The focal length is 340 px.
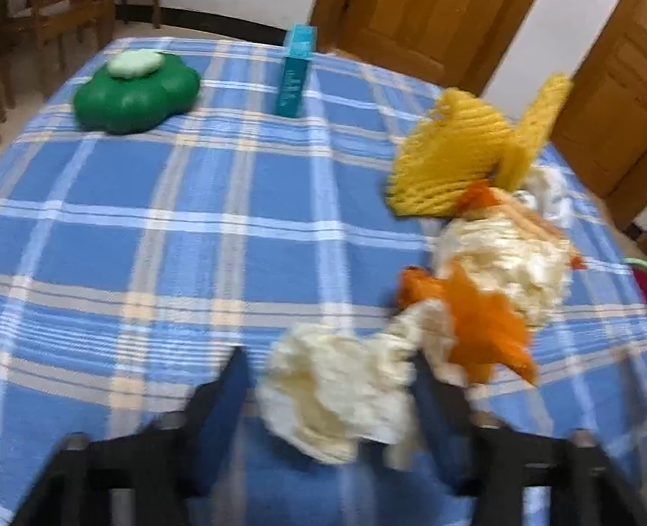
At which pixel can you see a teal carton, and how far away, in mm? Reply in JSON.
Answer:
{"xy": [297, 76], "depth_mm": 206}

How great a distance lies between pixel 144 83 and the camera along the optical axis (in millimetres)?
177

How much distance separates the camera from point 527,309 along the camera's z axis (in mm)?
134

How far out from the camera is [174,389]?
11.3cm

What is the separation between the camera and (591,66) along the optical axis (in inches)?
43.40

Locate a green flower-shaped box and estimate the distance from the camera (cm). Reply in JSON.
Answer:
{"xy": [135, 90], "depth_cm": 17.2}

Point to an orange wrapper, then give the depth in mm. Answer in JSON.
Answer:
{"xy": [481, 327], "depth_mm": 113}

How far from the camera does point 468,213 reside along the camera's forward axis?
170 millimetres

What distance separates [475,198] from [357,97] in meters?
0.165

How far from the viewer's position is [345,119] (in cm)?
24.8

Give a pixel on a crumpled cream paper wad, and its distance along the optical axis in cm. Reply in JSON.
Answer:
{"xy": [336, 400], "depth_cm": 8.9}

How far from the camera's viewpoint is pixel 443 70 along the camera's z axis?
5.392 feet

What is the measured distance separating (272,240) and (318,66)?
23.1 centimetres

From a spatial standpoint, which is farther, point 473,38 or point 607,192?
point 607,192

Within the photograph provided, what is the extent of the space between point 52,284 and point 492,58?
1831 mm

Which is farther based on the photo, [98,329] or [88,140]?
[88,140]

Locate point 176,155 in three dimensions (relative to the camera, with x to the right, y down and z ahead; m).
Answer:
(-0.086, -0.062, 0.181)

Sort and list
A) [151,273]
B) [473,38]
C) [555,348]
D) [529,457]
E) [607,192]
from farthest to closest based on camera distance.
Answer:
[607,192] → [473,38] → [555,348] → [151,273] → [529,457]

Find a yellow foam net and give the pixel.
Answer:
(464, 160)

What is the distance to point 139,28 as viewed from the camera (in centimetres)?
155.0

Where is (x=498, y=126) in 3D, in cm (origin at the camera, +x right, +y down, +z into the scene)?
(9.7, -7.6, 16.3)

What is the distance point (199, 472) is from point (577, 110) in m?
2.266
